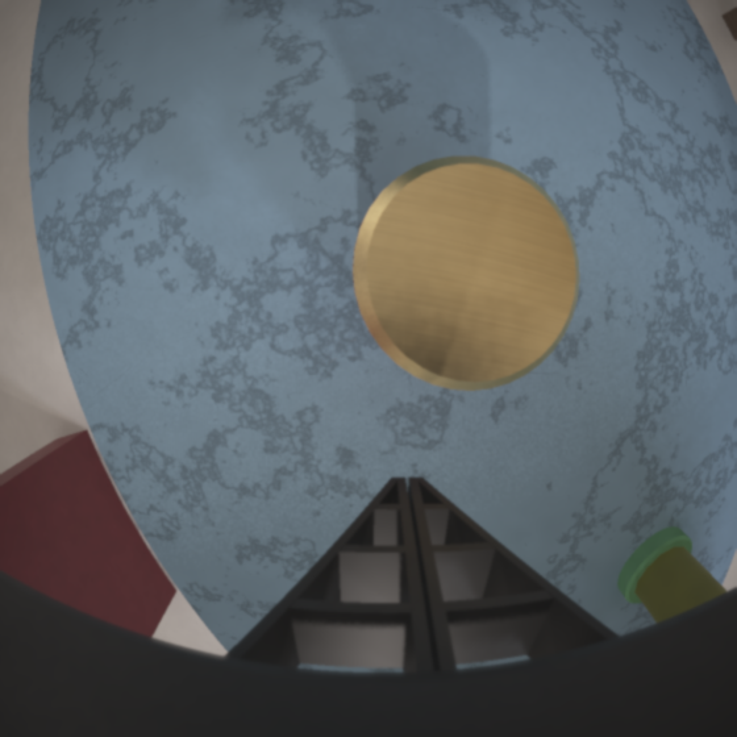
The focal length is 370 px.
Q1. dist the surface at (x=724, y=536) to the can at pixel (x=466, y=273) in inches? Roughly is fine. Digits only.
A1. 20

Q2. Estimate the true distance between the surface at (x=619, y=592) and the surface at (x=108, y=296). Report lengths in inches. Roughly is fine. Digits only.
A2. 21

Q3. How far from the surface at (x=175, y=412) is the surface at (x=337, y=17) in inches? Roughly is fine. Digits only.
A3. 11

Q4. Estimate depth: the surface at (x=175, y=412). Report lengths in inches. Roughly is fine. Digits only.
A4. 9

